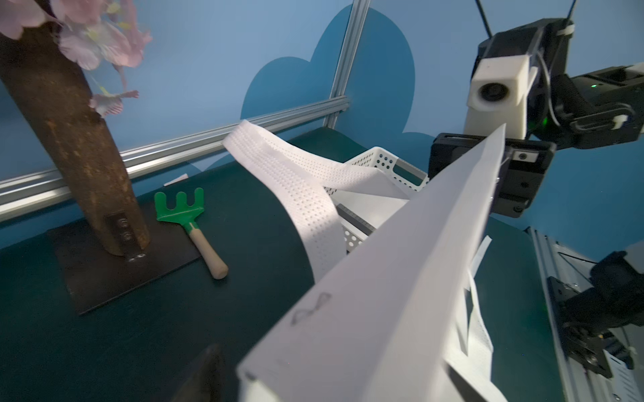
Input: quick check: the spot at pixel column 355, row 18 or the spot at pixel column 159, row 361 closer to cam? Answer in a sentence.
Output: In the comparison between the spot at pixel column 355, row 18 and the spot at pixel column 159, row 361, the closer to the camera is the spot at pixel column 159, row 361.
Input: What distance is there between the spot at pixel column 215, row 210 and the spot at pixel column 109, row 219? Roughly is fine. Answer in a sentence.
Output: From the spot at pixel column 215, row 210 to the spot at pixel column 109, row 219 it is 6 inches.
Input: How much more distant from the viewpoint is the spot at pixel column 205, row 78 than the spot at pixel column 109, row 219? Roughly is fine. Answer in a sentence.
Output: The difference in camera distance, the spot at pixel column 205, row 78 minus the spot at pixel column 109, row 219, is 6 inches.
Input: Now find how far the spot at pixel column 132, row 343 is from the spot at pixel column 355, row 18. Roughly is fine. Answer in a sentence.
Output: The distance from the spot at pixel column 355, row 18 to the spot at pixel column 132, row 343 is 33 inches.
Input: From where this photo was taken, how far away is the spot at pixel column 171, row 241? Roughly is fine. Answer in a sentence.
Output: The depth of the spot at pixel column 171, row 241 is 13 inches.
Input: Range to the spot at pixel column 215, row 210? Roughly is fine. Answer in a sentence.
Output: The spot at pixel column 215, row 210 is at a depth of 15 inches.
